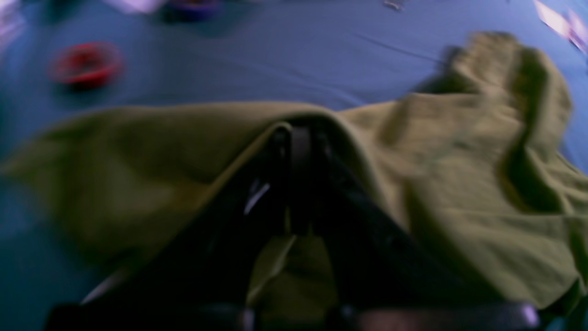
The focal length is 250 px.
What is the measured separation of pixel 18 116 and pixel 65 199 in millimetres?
120

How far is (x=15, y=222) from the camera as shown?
182 millimetres

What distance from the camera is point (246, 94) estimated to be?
27.6 cm

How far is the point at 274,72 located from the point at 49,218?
0.244m

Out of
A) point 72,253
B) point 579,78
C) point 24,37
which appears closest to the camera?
point 72,253

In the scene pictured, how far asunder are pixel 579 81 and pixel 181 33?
0.584m

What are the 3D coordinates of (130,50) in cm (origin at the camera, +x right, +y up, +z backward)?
(-18.8, 13.2, -27.7)

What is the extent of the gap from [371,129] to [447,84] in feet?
0.516

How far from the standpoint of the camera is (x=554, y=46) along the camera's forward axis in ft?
1.319

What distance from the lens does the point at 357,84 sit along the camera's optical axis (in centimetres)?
30.6

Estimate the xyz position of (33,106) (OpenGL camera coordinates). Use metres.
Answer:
(-0.256, 0.059, -0.235)

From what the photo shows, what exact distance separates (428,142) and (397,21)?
22.1cm

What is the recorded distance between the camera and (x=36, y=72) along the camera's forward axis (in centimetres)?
24.9

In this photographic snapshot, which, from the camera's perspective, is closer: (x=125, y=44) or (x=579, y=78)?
(x=125, y=44)

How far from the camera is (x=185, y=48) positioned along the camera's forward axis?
0.944 ft

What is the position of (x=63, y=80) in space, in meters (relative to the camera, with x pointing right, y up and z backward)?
(-0.240, 0.090, -0.250)

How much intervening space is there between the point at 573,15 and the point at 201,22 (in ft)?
2.159

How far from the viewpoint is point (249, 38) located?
30.8cm

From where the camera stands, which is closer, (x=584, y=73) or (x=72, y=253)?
(x=72, y=253)

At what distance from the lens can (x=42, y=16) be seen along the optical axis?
277 millimetres

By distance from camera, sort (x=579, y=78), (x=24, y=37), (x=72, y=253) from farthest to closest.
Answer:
(x=579, y=78), (x=24, y=37), (x=72, y=253)

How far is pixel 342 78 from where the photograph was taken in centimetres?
30.6

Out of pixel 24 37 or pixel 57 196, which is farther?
pixel 24 37
